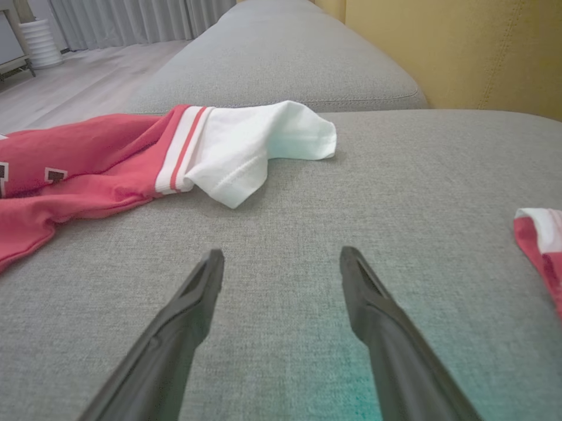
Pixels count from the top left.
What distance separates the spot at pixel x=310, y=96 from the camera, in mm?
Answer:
Approximately 480 millimetres.
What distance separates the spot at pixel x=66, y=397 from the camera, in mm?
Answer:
Approximately 98 millimetres.
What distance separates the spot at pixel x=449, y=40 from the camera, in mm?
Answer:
Approximately 481 millimetres.
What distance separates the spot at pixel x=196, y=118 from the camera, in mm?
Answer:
Approximately 214 millimetres.
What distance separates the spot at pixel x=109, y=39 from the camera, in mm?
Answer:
Approximately 3158 millimetres.
